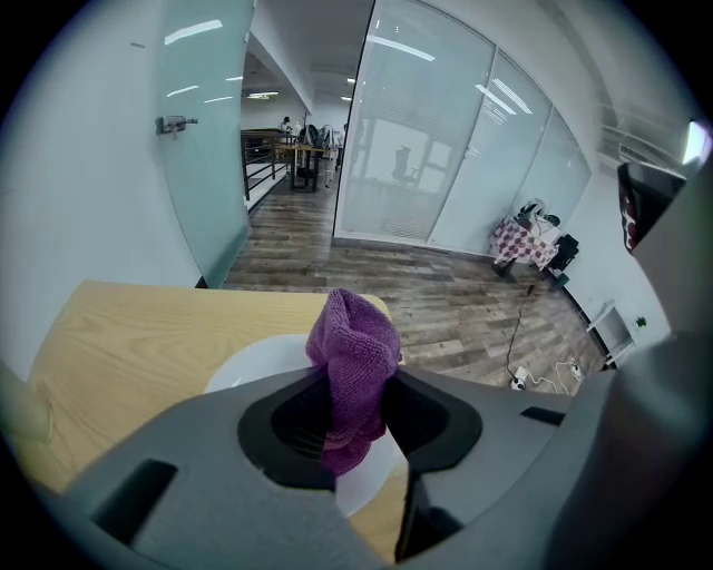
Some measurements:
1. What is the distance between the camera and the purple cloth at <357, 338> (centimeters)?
The distance from the camera to the purple cloth at <357, 338> is 7.6 centimeters.
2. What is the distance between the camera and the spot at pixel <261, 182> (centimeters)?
The distance from the camera to the spot at pixel <261, 182> is 228.7 centimeters.
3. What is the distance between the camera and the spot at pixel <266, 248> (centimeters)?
The distance from the camera to the spot at pixel <266, 248> is 140.0 centimeters.
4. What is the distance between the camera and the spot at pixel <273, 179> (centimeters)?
The distance from the camera to the spot at pixel <273, 179> is 282.2 centimeters.
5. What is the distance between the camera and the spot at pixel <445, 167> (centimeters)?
The distance from the camera to the spot at pixel <445, 167> is 134.8 centimeters.
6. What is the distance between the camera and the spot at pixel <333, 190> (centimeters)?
The distance from the camera to the spot at pixel <333, 190> is 301.6 centimeters.
